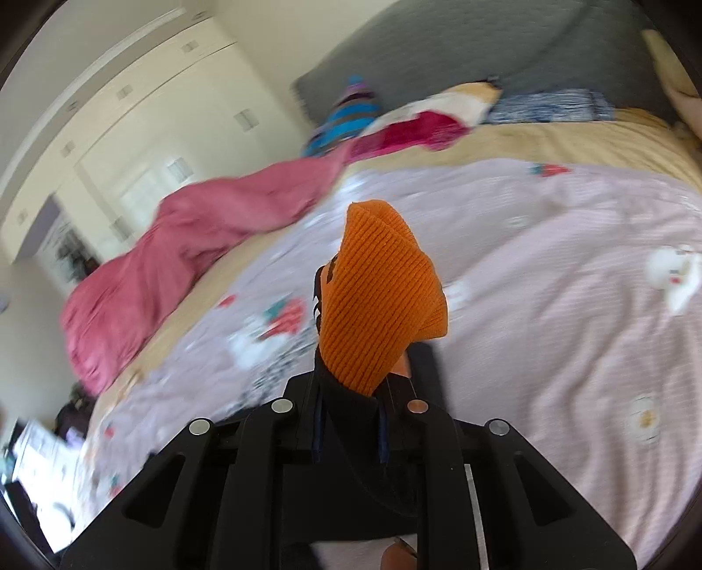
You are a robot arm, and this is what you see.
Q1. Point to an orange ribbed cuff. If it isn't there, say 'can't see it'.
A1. <382, 289>

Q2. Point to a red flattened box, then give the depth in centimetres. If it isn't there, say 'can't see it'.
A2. can't see it

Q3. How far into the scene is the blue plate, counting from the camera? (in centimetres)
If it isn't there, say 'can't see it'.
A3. can't see it

